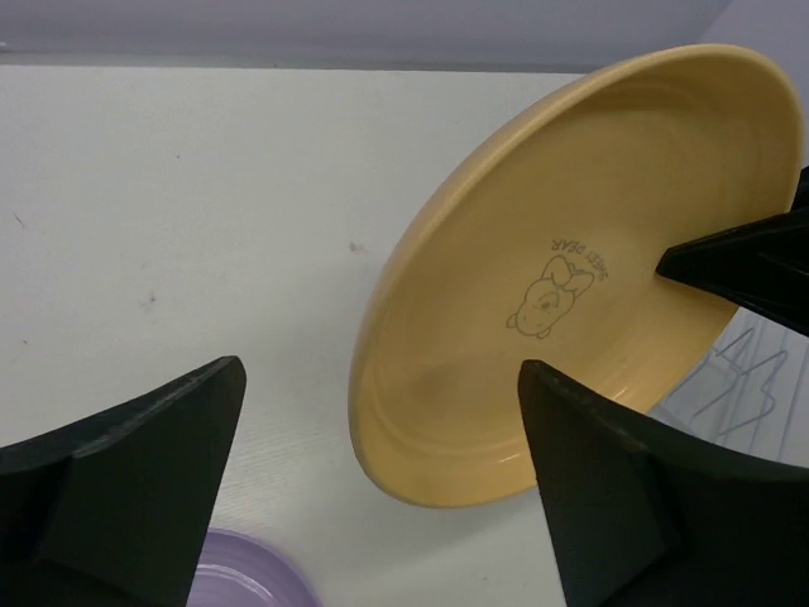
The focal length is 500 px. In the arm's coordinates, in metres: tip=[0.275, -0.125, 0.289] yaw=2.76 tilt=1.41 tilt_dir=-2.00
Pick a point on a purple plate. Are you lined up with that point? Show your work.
Purple plate: at (247, 576)
Spot straight below the gripper: (374, 379)
Gap right in the image ≈ -0.032 m
Gap up in the image ≈ -0.051 m
Image right, in the arm's axes = (cos(yaw), sin(yaw)) = (cos(2.76), sin(2.76)) = (-0.928, 0.372)
Image up, in the arm's axes = (-sin(yaw), cos(yaw)) = (-0.372, -0.928)
Move = gap right * image right + gap up * image up = -0.032 * (-0.928, 0.372) + (-0.051) * (-0.372, -0.928) = (0.049, 0.035) m
Target = tip + move = (0.275, -0.125) + (0.049, 0.035) = (0.324, -0.090) m
Length of the move = sqrt(0.049^2 + 0.035^2) = 0.060 m
Lined up (within 0.02 m)? 0.060 >= 0.02, so no
